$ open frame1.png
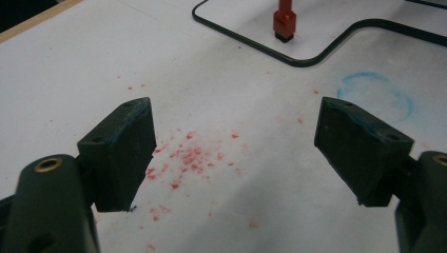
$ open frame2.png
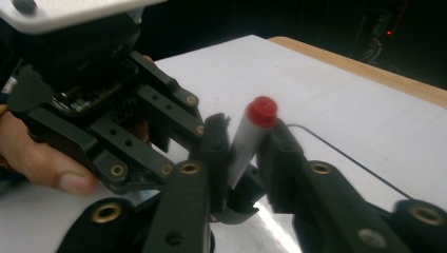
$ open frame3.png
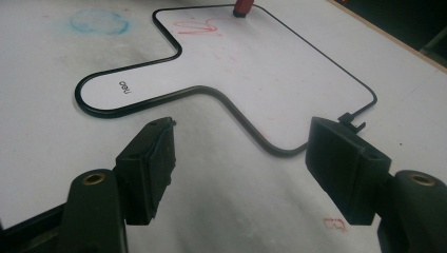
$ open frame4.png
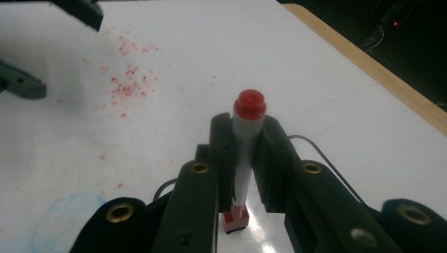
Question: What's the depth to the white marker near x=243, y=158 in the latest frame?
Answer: 9.8 cm

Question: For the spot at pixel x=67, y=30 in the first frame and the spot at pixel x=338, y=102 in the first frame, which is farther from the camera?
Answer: The spot at pixel x=67, y=30 in the first frame

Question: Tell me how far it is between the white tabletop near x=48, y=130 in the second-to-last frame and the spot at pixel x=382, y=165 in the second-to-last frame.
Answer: 16.2 cm

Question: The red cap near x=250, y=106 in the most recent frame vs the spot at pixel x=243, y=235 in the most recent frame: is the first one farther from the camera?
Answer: No

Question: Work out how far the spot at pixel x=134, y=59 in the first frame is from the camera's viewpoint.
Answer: 22.8 cm

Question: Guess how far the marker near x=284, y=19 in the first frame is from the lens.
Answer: 18.4 cm

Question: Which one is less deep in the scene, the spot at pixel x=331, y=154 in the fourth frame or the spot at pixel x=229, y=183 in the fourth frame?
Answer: The spot at pixel x=229, y=183 in the fourth frame

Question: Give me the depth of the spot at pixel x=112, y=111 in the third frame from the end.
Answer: 12.1 cm

